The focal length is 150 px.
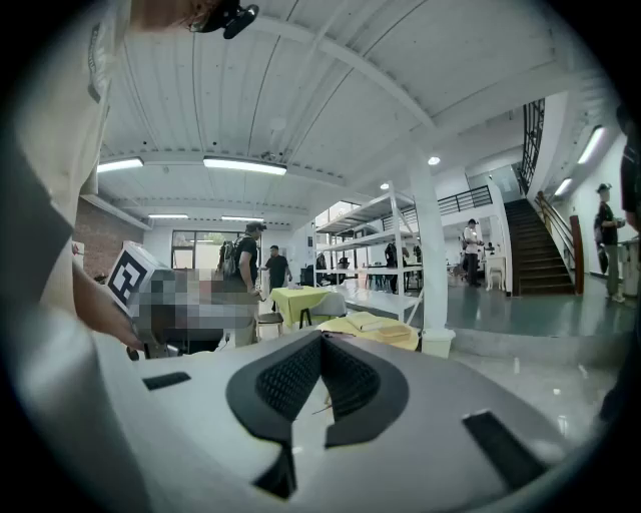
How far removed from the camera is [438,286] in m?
1.499

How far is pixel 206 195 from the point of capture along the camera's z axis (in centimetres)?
315.3

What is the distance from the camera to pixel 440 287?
58.78 inches

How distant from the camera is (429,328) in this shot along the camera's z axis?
1.513 metres

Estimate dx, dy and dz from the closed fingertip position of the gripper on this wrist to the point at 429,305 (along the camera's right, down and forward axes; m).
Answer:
(1.312, 0.591, 1.439)

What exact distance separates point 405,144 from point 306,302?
256.5 centimetres

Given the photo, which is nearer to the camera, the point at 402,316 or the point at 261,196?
the point at 402,316

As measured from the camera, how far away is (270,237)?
554.3 cm

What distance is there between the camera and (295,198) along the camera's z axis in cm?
393.7

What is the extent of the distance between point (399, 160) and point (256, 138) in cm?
215.8

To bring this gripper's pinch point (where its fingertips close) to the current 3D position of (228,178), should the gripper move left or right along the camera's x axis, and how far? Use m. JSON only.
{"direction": "left", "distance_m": 1.873}

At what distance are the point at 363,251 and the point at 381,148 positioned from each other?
6355 mm

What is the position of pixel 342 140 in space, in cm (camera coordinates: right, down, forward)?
(31.8, -166.5, 196.8)

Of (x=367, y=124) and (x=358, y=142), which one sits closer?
(x=367, y=124)

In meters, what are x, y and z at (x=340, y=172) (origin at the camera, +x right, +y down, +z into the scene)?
(0.385, -1.581, 2.825)

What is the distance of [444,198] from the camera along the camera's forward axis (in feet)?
18.550

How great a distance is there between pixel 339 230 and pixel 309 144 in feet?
6.031

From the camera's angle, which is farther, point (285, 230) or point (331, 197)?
point (285, 230)

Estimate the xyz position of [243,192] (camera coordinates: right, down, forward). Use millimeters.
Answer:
(-1861, -1426, 3310)

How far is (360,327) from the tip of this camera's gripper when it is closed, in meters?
0.865

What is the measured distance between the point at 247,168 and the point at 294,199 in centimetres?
209.1

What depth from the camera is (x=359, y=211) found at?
2.113 metres

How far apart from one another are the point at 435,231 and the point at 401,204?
23.46 inches

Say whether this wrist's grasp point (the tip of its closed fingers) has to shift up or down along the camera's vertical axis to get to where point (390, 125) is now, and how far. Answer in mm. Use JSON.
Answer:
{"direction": "up", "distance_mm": 1779}

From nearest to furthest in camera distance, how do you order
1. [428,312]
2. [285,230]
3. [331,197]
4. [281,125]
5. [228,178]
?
1. [281,125]
2. [428,312]
3. [228,178]
4. [331,197]
5. [285,230]

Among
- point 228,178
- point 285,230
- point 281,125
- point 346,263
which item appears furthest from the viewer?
point 285,230

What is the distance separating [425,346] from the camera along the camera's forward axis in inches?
46.36
